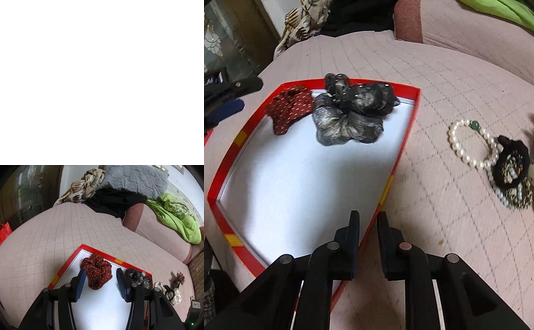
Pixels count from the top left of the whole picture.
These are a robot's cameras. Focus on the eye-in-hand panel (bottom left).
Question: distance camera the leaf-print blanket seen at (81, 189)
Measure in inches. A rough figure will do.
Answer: Its depth is about 19 inches.

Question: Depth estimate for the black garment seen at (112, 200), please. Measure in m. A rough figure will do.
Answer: Estimated at 0.47 meters.

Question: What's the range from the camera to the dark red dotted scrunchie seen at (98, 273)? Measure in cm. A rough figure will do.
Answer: Approximately 18 centimeters.

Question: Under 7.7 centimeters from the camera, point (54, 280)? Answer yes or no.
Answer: No

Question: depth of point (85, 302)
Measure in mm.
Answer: Estimated at 147 millimeters.

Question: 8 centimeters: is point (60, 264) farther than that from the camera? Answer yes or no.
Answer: Yes

